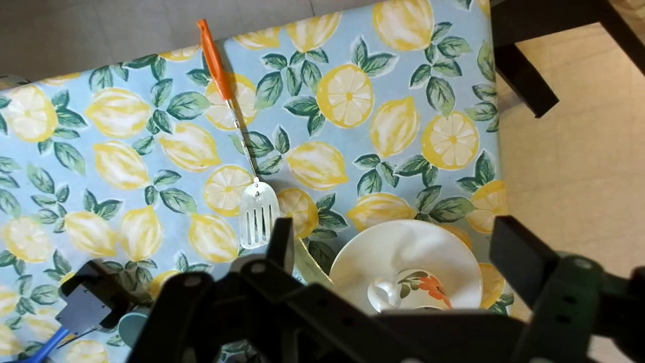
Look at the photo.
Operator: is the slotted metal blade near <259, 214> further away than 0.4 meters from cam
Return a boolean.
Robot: True
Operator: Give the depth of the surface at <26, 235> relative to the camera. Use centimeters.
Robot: 56.9 centimeters.
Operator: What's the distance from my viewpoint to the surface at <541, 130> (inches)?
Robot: 48.5 inches.
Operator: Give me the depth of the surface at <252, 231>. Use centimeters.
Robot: 51.7 centimeters.
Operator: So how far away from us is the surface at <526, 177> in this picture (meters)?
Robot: 1.278 meters.
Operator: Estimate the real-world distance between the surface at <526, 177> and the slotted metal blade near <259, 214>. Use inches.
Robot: 43.2 inches.
